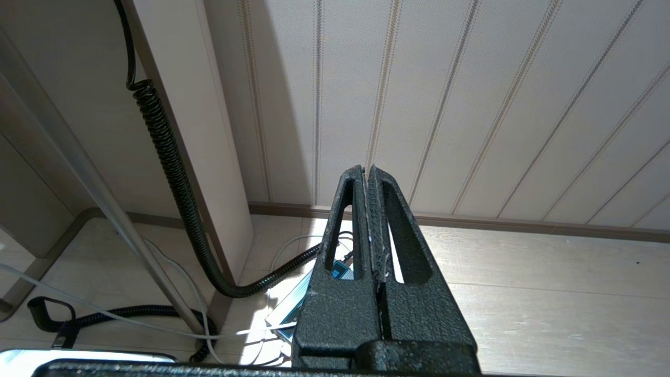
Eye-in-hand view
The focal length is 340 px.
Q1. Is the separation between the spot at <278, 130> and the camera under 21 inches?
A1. No

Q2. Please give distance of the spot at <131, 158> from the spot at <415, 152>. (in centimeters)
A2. 64.2 centimeters

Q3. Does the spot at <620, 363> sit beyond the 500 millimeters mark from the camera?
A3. Yes

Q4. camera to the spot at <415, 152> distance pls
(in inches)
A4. 28.6 inches

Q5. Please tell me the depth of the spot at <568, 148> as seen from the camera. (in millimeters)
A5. 656 millimeters

